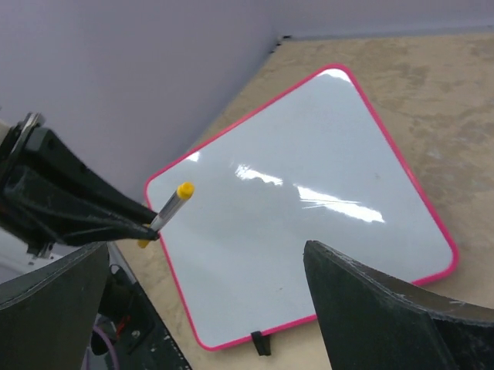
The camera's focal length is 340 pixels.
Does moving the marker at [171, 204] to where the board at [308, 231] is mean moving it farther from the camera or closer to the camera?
farther

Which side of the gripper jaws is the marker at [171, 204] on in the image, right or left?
left

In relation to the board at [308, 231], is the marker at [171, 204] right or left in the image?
left

